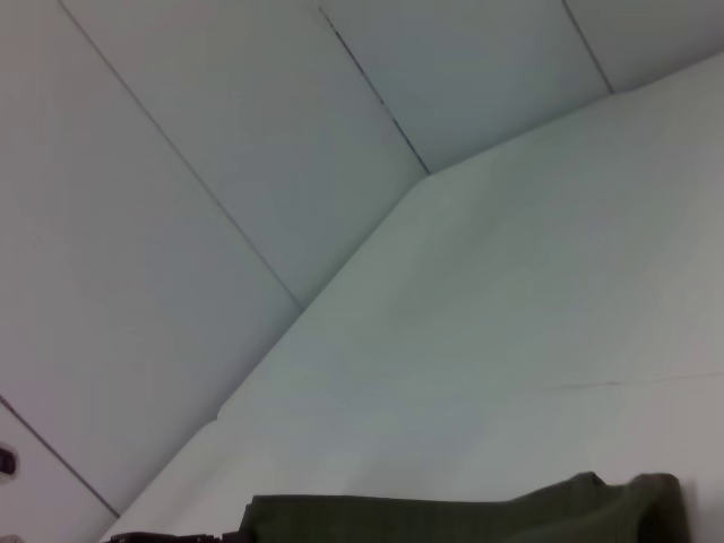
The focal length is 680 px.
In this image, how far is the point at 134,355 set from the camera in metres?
0.90

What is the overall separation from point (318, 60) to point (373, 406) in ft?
2.25

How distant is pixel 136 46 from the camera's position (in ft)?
3.08

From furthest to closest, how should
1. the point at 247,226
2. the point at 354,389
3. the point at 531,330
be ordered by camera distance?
the point at 247,226, the point at 354,389, the point at 531,330

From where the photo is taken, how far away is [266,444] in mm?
744

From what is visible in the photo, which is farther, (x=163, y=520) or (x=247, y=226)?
(x=247, y=226)

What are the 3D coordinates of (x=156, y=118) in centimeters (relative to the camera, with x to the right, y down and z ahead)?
(-29.0, -21.6, 94.8)

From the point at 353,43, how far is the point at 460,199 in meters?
0.34

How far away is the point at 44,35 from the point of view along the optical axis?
0.86 meters

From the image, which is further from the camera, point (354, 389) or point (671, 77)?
point (671, 77)

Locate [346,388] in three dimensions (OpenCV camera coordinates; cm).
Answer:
(-2.2, 12.0, 72.7)

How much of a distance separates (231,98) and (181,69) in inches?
3.24

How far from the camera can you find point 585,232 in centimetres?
66.6

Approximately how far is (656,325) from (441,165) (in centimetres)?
78.4

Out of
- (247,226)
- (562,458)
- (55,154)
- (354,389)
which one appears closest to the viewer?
(562,458)

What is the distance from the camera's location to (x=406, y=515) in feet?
1.51

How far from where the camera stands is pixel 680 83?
84.3 centimetres

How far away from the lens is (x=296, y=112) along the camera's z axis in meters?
1.10

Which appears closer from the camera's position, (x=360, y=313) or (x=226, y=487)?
(x=226, y=487)

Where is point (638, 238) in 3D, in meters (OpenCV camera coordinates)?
(0.233, -0.032, 0.593)

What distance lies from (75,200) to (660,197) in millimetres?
677

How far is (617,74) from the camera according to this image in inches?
37.69

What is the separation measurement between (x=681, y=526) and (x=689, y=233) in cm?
28.0
